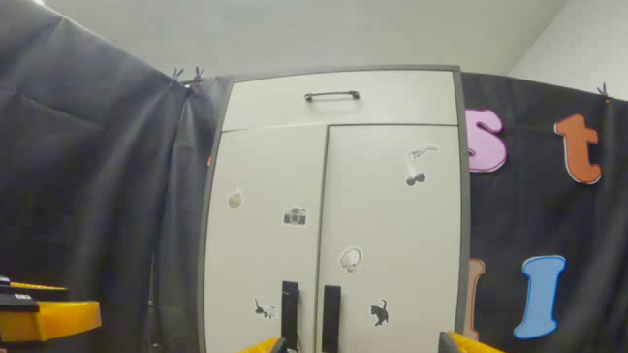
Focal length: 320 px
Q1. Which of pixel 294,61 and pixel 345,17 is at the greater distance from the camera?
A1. Pixel 294,61

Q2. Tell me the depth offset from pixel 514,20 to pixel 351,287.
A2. -1.20 m

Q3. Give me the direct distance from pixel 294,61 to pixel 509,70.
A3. 1.89 m

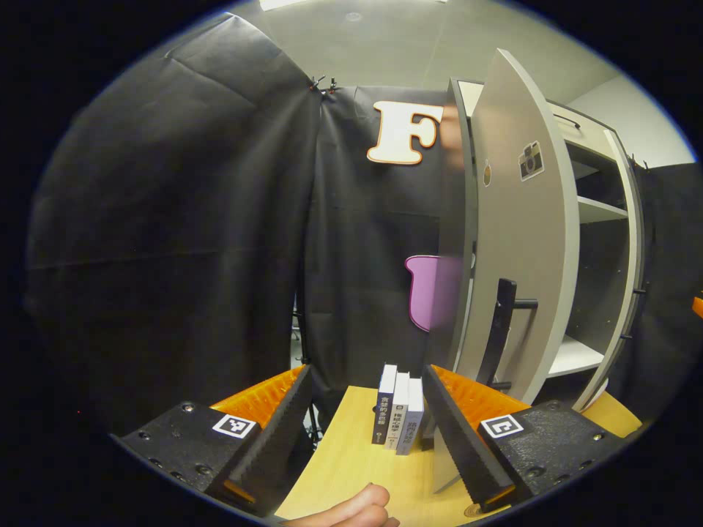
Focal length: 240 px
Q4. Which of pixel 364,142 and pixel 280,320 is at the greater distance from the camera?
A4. Pixel 364,142

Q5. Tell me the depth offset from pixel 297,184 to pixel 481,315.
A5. -0.31 m

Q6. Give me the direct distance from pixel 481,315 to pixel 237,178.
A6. 0.51 m

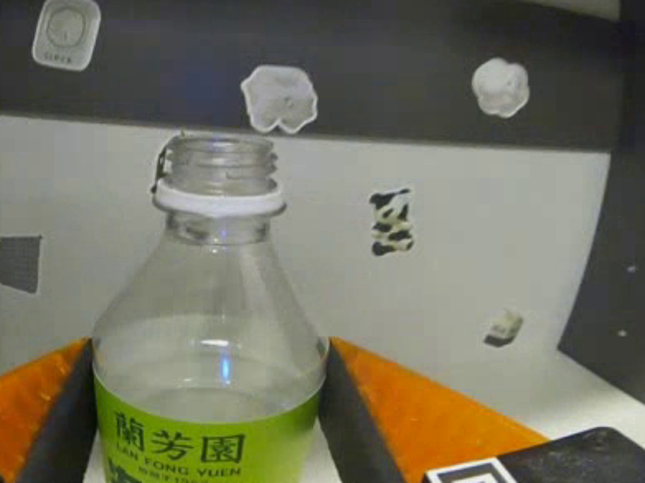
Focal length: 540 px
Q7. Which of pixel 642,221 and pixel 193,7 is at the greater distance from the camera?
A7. Pixel 642,221

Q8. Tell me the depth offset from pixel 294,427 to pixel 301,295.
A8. 0.20 m

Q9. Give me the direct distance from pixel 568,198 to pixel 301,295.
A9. 0.21 m

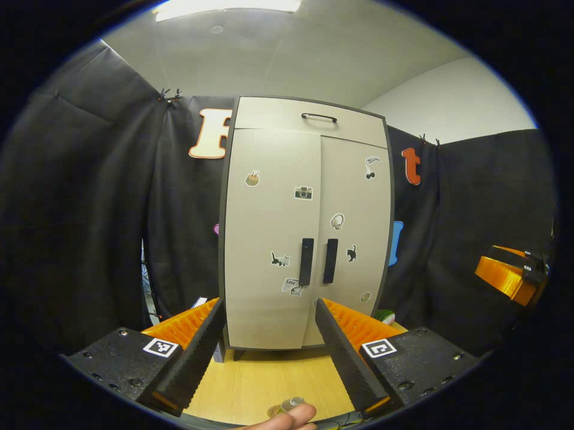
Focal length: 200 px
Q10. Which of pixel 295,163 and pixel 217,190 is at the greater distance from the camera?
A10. Pixel 217,190

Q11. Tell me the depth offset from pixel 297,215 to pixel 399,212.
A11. 0.46 m

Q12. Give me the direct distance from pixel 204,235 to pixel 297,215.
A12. 0.52 m

